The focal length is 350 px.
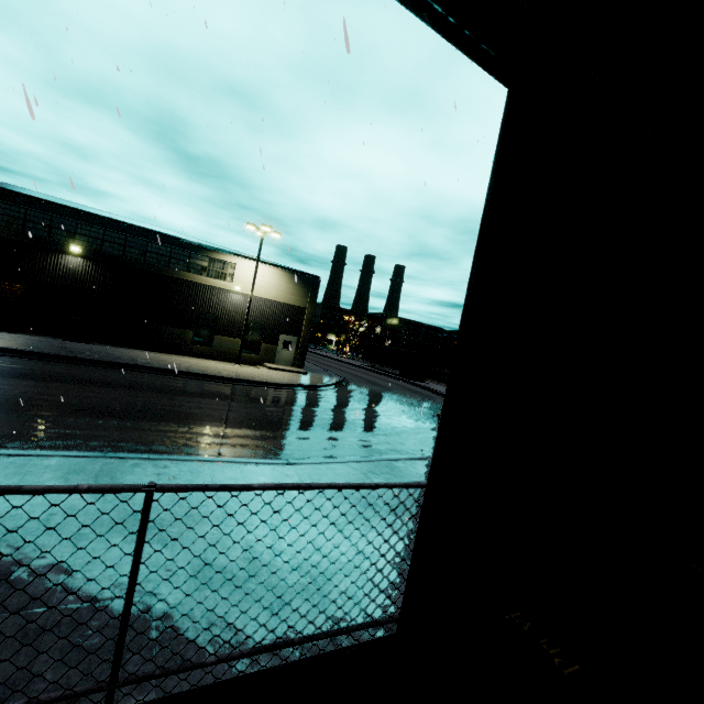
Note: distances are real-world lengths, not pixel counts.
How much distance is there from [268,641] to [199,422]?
8.32m

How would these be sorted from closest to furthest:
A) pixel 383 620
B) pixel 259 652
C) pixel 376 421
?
pixel 259 652
pixel 383 620
pixel 376 421

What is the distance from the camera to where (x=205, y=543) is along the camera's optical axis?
15.6ft

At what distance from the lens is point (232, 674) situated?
3.08m

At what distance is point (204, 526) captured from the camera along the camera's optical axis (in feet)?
16.9

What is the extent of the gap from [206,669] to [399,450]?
984cm

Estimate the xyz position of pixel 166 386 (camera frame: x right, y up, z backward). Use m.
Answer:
(-7.77, -1.45, -14.76)

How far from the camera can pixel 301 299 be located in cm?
2858

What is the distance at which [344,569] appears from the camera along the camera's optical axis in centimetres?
485

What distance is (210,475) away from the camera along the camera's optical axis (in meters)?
6.81

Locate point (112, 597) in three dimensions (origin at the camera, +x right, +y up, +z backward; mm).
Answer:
(-2447, -2514, -3600)

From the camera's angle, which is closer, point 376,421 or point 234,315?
point 376,421

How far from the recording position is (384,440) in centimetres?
1338

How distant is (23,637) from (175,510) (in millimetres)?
2362

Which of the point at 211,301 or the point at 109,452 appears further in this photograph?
the point at 211,301

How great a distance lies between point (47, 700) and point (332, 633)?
151 cm

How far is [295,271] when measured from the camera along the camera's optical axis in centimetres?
2795

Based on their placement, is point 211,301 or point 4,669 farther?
point 211,301

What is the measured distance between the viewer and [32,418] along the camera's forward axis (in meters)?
8.49

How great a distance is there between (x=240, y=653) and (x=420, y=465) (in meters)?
8.71

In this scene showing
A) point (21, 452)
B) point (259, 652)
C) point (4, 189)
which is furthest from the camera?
point (4, 189)

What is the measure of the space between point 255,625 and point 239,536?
62.6 inches

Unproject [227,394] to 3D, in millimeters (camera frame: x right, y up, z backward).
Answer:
(-5586, -1895, -15750)
